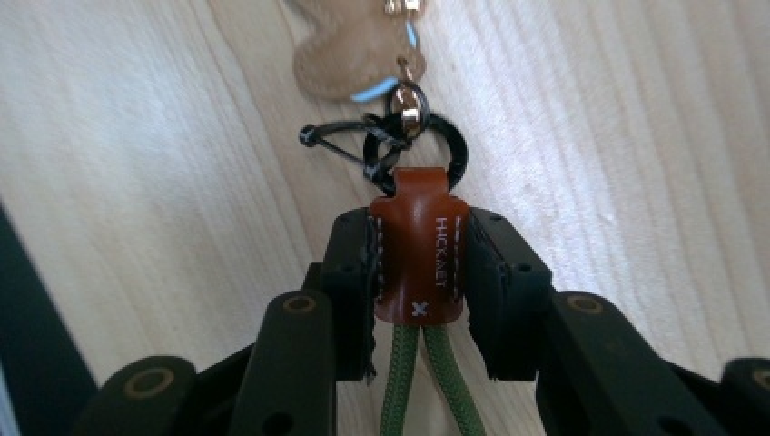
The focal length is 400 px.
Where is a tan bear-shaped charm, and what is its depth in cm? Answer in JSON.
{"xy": [345, 59], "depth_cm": 11.2}
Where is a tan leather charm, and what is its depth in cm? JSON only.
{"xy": [420, 217], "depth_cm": 8.3}
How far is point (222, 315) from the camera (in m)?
0.127
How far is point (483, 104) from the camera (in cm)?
11.2
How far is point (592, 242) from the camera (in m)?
0.116
